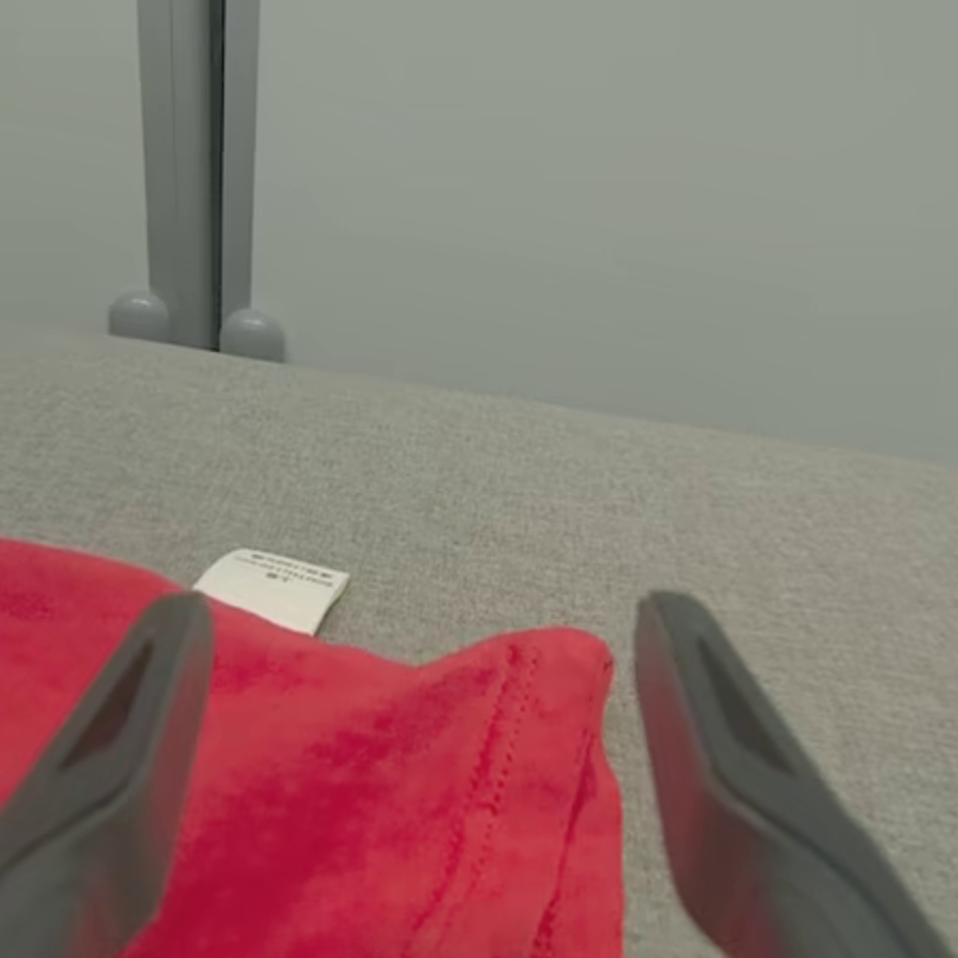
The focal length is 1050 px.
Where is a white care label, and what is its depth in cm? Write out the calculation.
Pixel: (282, 587)
Edge pixels: (206, 572), (330, 604)
Apparent span = √((330 − 206)² + (604 − 572)²) = 128 px
Physical span ≈ 2.6 cm
Distance = focal length × physical span ÷ apparent span = 1050 × 2.6 ÷ 128 = 21.3 cm
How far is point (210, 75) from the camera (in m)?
0.584
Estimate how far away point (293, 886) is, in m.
0.152
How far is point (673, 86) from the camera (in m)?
0.542
